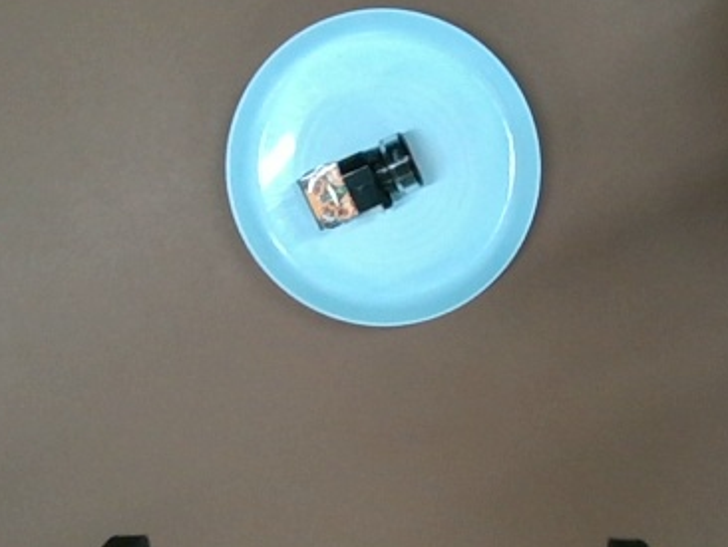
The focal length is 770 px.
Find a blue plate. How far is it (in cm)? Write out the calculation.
Position in the image: (366, 76)
Edges: (383, 10), (383, 325)
Size in the image = 325 - 10 = 315 px
Real size ~ 18.6 cm
Distance from the camera = focal length * real size / size in the image = 770 * 18.6 / 315 = 45.5 cm
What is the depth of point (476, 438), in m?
0.507
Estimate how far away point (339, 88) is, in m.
0.457
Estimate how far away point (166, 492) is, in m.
0.508
